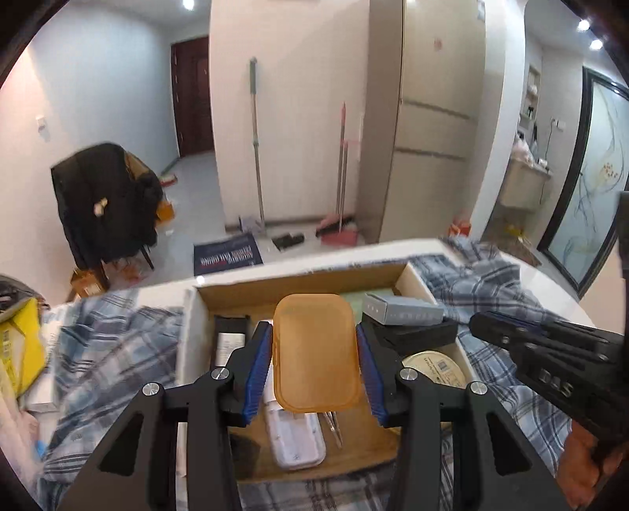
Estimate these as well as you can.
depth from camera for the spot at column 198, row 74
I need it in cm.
It's 254.1 centimetres away.
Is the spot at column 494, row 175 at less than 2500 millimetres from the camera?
yes
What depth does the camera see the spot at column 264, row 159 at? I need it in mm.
The spot at column 264, row 159 sits about 1381 millimetres away.
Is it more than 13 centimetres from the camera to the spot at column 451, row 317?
yes
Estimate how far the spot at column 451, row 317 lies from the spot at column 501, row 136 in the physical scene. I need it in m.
I'd say 1.579 metres.
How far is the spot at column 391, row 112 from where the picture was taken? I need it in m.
Around 0.963 metres.
